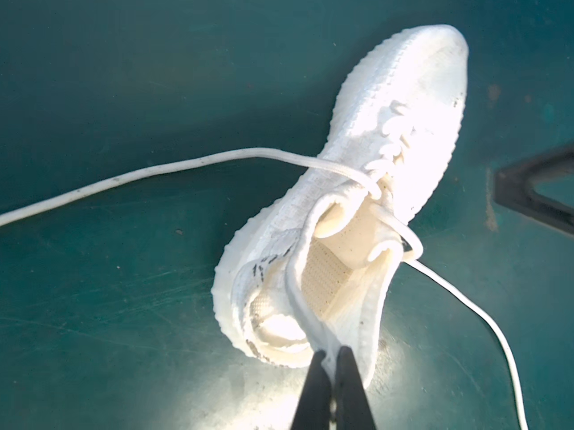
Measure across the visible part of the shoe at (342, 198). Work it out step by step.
True size ≈ 21.2 cm
Edges: (277, 364), (409, 29)
Size in pixels = √((409 - 277)² + (364 - 29)²) = 360 px
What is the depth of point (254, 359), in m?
0.18
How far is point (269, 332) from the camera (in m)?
0.15
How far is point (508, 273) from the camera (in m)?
0.26
